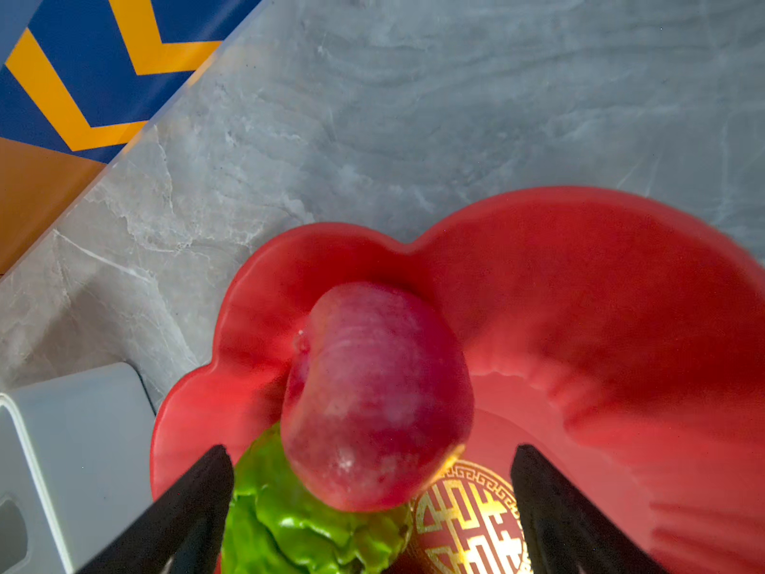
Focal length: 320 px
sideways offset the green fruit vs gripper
27 mm to the left
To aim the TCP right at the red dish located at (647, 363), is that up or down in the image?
up
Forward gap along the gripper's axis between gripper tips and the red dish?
about 7 mm
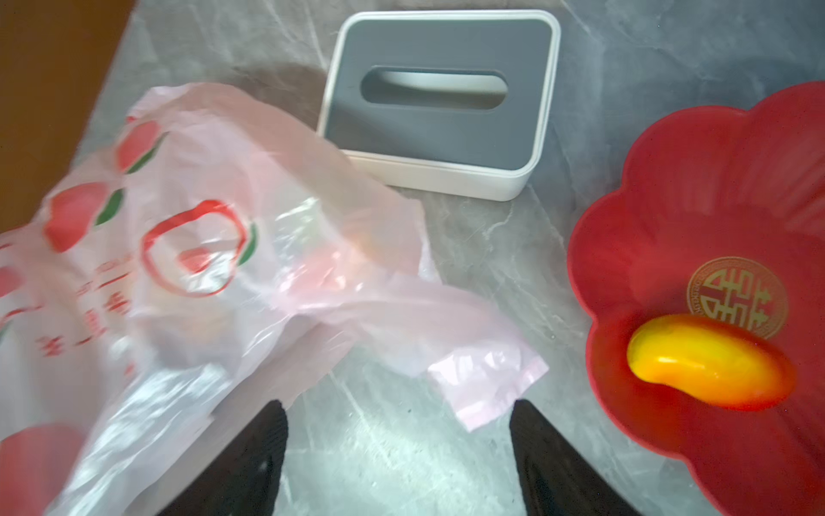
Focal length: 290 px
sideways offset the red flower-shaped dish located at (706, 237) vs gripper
237 mm to the right
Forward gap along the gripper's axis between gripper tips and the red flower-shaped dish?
about 139 mm
